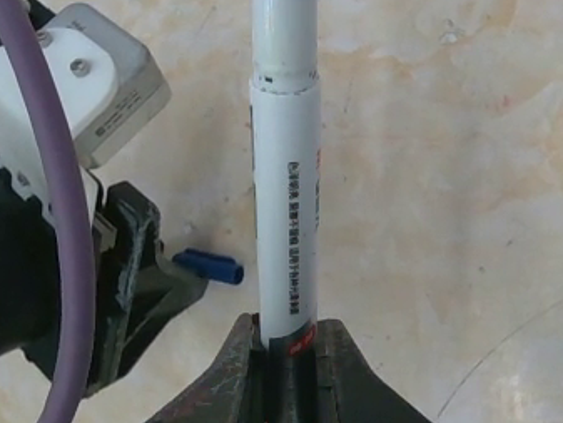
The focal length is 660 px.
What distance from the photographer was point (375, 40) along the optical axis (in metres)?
0.33

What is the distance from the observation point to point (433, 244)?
0.30 meters

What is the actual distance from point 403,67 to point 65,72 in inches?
6.69

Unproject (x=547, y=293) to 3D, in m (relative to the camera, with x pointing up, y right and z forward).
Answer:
(-0.035, 0.113, 0.271)

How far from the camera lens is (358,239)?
31.7 cm

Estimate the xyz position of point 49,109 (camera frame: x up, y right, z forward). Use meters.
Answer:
(0.022, -0.050, 0.146)

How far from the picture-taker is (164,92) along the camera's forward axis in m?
0.23

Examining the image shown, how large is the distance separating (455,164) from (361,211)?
50mm

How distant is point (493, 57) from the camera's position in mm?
297

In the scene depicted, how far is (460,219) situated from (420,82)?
6.9cm

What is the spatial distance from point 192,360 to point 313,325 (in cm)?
25.1

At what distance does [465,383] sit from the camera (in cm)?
28.2

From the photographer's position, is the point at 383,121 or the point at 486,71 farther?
the point at 383,121

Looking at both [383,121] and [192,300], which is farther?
[192,300]

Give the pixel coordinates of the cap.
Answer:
[211, 266]

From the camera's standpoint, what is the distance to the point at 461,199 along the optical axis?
0.968 ft

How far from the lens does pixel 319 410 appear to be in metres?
0.11

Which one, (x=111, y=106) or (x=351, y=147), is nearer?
(x=111, y=106)

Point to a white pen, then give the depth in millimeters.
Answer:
(286, 92), 91 millimeters
